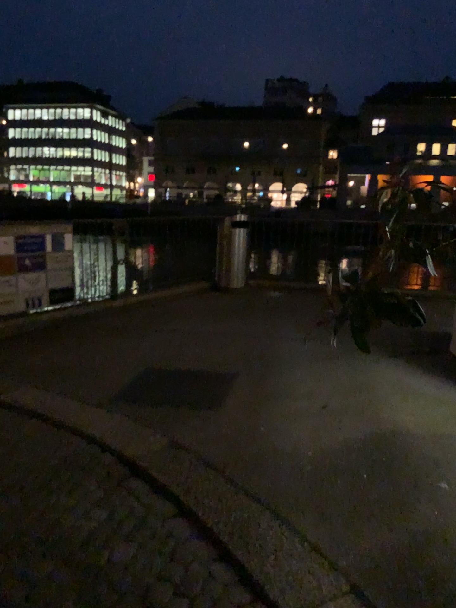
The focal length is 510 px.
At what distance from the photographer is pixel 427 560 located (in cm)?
198

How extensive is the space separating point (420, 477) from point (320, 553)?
82cm

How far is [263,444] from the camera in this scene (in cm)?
298

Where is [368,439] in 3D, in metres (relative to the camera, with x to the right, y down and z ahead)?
(0.84, 0.85, 3.01)

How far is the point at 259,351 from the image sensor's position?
4.81 m

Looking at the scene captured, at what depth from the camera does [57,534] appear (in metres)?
2.16

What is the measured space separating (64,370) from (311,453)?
2.33 meters

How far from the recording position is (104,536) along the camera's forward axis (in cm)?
216

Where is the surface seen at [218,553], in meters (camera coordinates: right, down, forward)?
(-0.04, 1.05, 2.07)

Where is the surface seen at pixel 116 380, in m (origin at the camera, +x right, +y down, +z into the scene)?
(-0.88, 0.66, 4.04)

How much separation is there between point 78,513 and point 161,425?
0.97 meters

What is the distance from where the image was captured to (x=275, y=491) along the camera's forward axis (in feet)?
8.14

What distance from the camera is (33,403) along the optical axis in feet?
11.8

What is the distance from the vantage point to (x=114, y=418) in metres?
3.36

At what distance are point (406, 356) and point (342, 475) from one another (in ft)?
7.20

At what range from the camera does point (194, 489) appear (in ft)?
8.29

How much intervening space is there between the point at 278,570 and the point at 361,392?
6.55 ft
